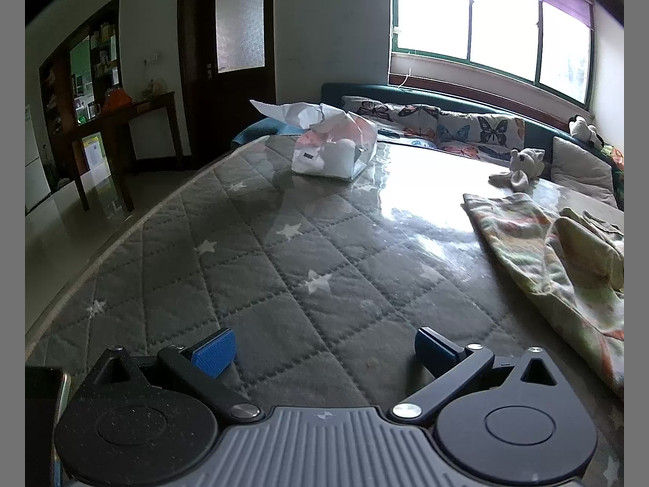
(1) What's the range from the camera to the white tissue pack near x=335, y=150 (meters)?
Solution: approx. 0.315 meters
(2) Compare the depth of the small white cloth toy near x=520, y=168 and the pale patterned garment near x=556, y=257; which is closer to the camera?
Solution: the pale patterned garment
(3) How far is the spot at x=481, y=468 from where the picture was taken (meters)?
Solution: approx. 0.036 meters
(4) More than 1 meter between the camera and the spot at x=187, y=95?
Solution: yes
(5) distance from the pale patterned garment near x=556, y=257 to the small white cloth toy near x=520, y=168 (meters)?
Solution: approx. 0.272 meters
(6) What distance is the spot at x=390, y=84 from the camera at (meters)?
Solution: approx. 1.601 meters
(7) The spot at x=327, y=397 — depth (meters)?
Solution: approx. 0.133 meters
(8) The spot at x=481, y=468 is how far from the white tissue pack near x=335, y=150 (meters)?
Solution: approx. 0.330 meters
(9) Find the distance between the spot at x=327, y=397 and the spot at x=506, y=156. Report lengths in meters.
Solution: approx. 1.731 meters
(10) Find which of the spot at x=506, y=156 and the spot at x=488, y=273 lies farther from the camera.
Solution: the spot at x=506, y=156
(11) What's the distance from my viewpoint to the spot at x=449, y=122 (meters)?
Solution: approx. 1.354 meters
